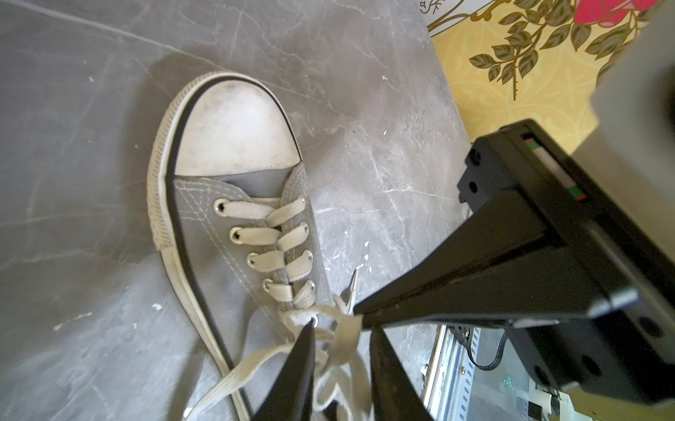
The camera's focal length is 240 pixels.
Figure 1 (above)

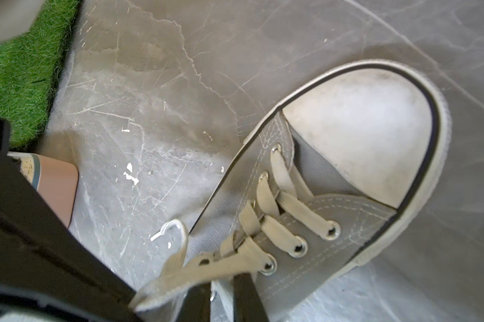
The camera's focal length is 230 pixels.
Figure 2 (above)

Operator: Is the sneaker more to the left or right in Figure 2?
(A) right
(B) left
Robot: A
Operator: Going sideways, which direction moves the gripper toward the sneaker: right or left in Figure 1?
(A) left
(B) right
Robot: A
